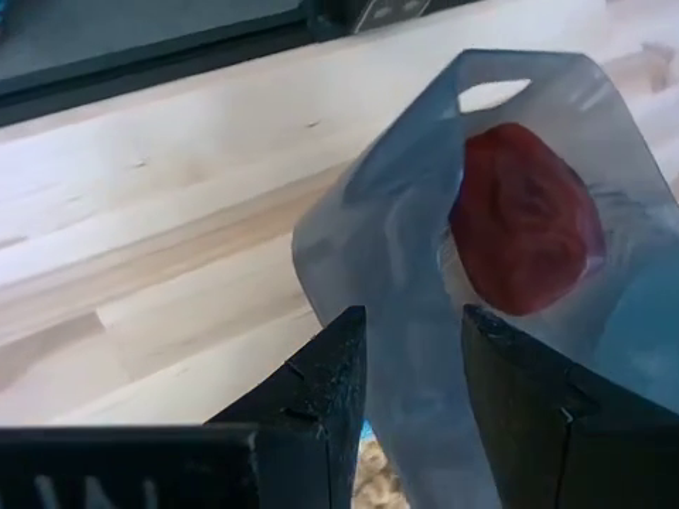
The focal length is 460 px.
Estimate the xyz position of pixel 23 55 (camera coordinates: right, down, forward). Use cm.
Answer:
(-14.9, -9.4, 22.8)

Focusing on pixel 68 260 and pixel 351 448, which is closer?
pixel 351 448

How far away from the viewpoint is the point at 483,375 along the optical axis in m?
0.089

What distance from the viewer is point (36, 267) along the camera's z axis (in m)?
0.238

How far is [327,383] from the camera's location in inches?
2.66

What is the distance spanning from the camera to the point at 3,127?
0.230 meters

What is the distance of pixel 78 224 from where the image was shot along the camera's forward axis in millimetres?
241

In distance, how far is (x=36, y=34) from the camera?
229 mm

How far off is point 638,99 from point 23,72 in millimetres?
390

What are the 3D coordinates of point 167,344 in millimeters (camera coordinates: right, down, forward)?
(-93, 49, 258)

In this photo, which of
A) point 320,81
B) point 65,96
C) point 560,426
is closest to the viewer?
point 560,426

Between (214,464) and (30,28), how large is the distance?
26.6cm

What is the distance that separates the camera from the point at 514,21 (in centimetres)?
29.4

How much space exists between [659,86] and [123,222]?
1.269 ft

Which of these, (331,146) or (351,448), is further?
(331,146)

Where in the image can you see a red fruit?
(525, 219)

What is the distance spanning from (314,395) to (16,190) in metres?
0.232

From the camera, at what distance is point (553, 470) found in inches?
2.48
